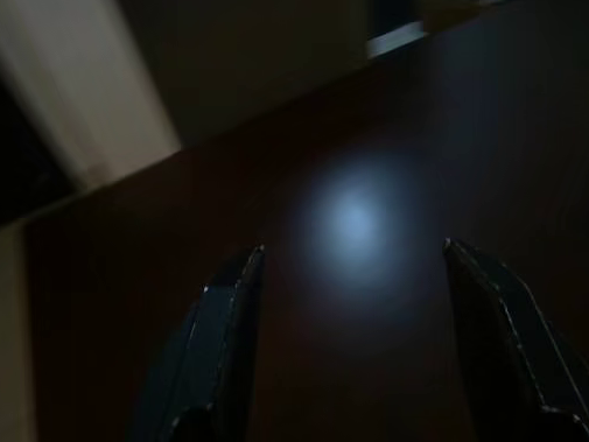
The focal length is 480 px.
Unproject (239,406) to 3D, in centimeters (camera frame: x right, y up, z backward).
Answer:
(-0.9, -3.0, -7.9)

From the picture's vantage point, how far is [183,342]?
0.080m

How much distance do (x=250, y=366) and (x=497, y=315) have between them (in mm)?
45

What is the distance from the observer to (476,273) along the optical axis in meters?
0.091

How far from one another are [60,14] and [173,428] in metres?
0.928

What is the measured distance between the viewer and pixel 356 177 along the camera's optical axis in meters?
0.436

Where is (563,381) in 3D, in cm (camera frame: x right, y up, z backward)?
(3.9, -2.4, -6.9)

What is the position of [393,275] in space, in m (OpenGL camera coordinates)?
(0.071, -0.039, -0.338)

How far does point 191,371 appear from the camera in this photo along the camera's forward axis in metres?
0.074

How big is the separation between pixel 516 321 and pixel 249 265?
0.050 meters

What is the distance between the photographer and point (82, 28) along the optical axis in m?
0.830

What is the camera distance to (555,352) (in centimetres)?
7.2

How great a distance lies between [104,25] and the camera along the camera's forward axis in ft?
2.747

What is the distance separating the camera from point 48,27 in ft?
2.695

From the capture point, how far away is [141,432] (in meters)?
0.071
